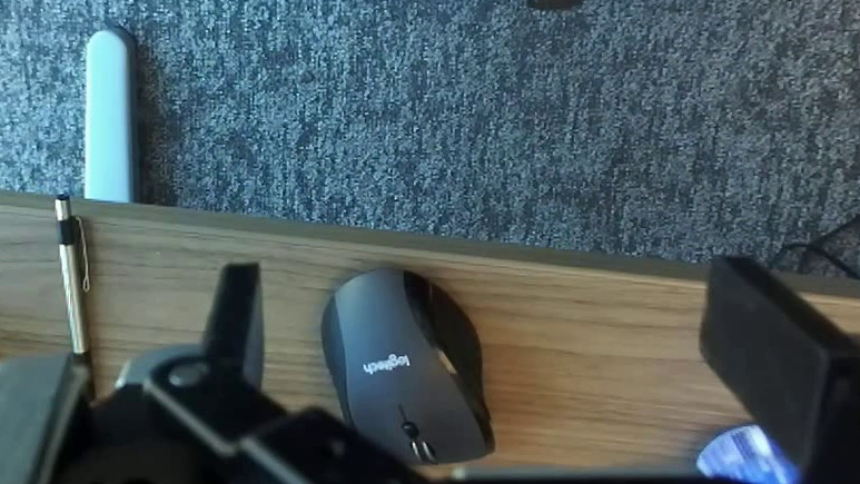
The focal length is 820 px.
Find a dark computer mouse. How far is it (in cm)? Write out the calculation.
Position in the image: (397, 329)
Edges: (331, 377), (481, 356)
Size in pixels = √((481 - 331)² + (377 - 356)²) = 151 px
True size ≈ 6.6 cm
Depth = focal length × true size / size in pixels = 820 × 6.6 / 151 = 35.8 cm
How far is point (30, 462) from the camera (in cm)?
9.5
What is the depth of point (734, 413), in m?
0.365
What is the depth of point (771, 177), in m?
1.050
